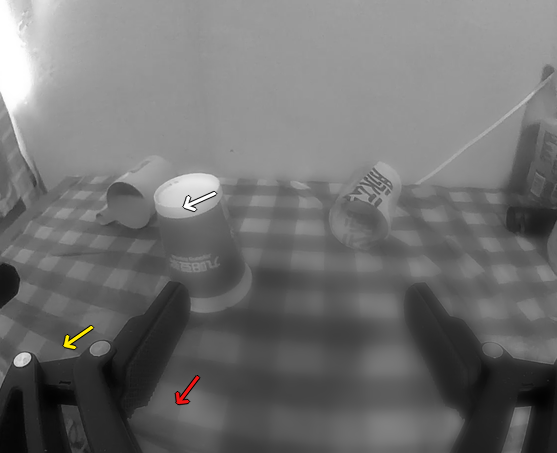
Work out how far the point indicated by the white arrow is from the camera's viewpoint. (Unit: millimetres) 234 mm.
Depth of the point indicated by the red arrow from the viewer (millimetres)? 203 mm.
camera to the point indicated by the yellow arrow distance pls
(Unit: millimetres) 236 mm.
